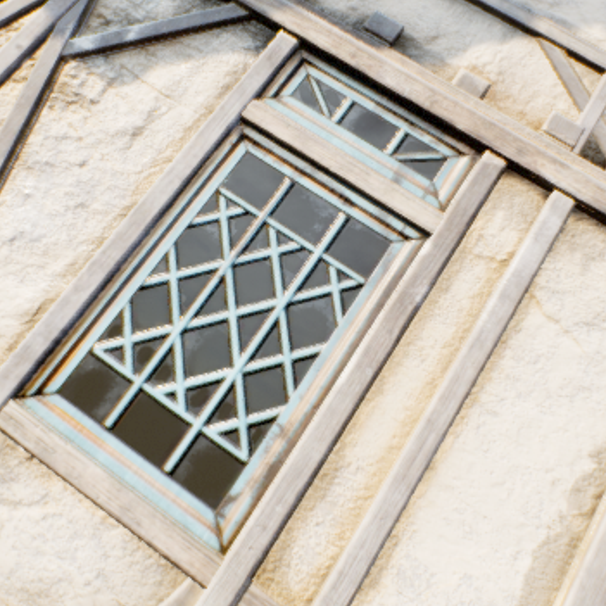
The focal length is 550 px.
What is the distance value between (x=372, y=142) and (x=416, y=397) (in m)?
1.03

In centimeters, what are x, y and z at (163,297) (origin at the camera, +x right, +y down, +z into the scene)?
(-52, -3, 204)

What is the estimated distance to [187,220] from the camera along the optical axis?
2.12 metres

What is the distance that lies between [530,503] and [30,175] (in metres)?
2.20

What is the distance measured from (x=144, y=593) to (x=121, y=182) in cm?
145

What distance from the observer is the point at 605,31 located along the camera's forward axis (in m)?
2.52

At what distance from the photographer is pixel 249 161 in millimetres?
2182

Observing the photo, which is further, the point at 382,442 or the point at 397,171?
the point at 397,171

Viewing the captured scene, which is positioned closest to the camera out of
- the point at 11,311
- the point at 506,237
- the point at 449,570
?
the point at 449,570

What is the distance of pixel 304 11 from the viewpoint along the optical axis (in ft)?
7.53

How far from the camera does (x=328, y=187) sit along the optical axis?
7.12 ft

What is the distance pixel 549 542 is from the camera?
1.92 meters

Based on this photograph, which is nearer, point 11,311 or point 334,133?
point 11,311

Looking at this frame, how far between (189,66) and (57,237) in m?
0.90

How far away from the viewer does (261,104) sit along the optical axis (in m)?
2.20

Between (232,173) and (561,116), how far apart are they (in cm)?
145

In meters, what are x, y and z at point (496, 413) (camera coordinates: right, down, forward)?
(0.69, 0.38, 2.00)

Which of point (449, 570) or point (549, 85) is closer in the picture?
point (449, 570)

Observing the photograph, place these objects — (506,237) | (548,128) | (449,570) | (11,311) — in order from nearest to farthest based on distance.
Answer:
(449,570), (11,311), (506,237), (548,128)

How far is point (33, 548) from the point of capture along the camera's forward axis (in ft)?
6.06

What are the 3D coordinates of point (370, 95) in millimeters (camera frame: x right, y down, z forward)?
(283, -879, 2271)

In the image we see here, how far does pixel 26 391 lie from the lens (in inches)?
76.9

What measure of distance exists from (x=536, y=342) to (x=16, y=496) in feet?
6.20
